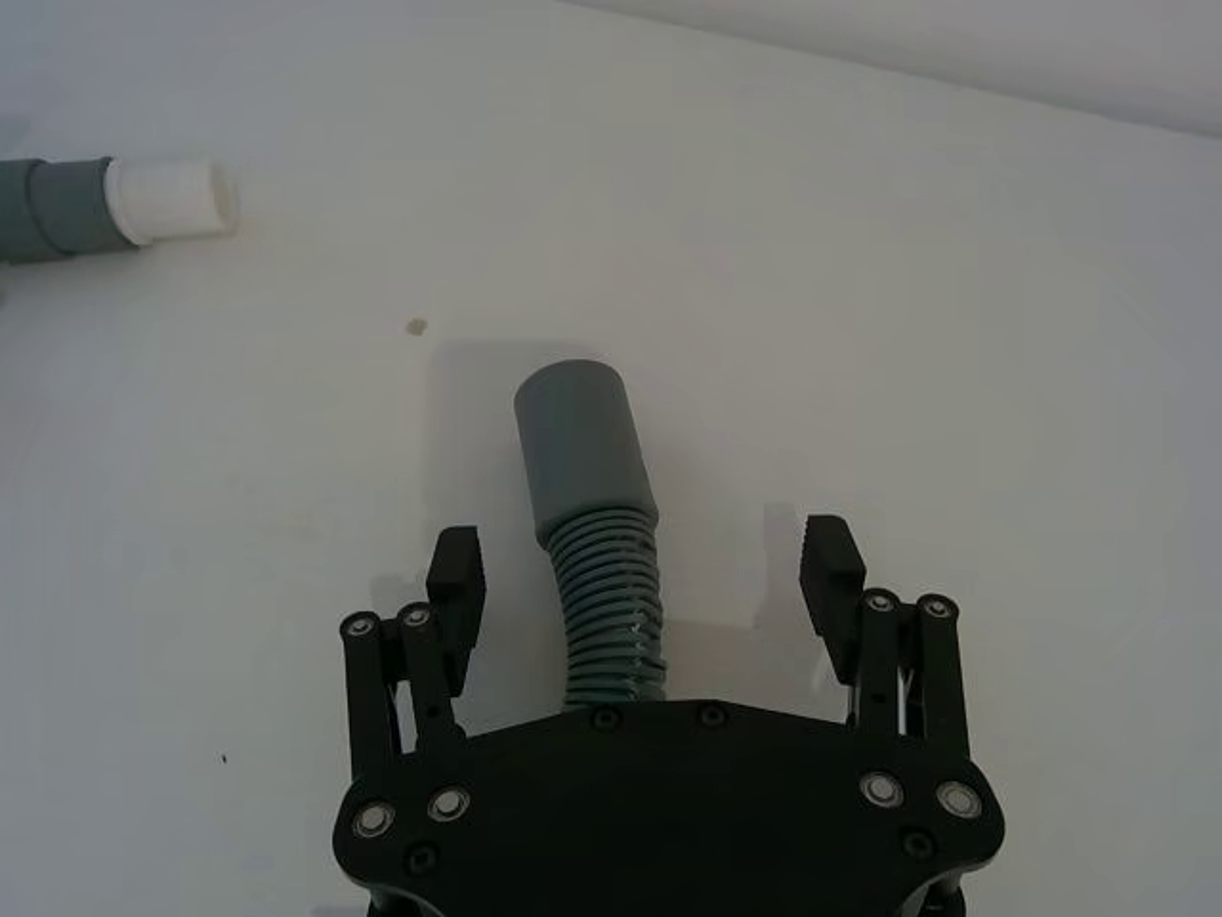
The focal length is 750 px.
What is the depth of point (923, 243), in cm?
22.1
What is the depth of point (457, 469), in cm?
18.6
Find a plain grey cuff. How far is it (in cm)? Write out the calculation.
Position in the image: (577, 440)
Edges: (524, 459), (636, 435)
Size in the image = sqrt((636 - 524)^2 + (459 - 435)^2) = 115 px
True size ≈ 2.5 cm
Depth = focal length * true size / size in the image = 750 * 2.5 / 115 = 16.3 cm
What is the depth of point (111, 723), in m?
0.158
